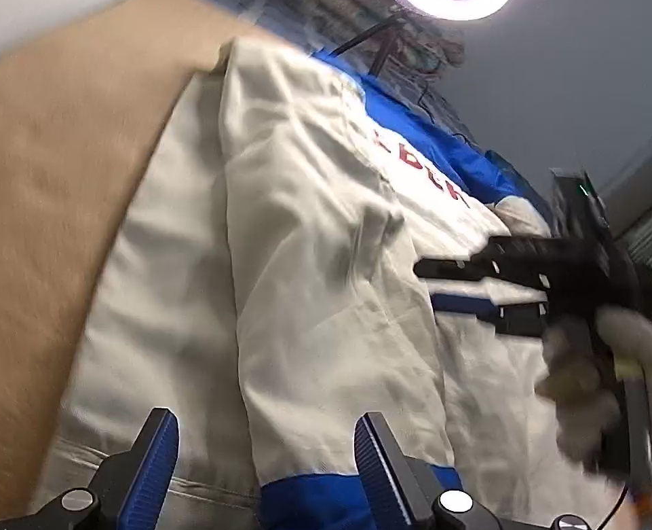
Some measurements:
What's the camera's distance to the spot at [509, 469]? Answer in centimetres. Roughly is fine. Looks like 28 centimetres.
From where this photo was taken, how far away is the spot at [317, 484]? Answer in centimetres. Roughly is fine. About 15 centimetres.
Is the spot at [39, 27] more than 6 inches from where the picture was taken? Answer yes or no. yes
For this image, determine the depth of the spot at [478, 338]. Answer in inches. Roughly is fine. Somewhere near 14 inches.
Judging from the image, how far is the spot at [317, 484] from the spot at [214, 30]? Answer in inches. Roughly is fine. They're about 22 inches apart.
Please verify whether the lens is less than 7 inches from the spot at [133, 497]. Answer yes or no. yes
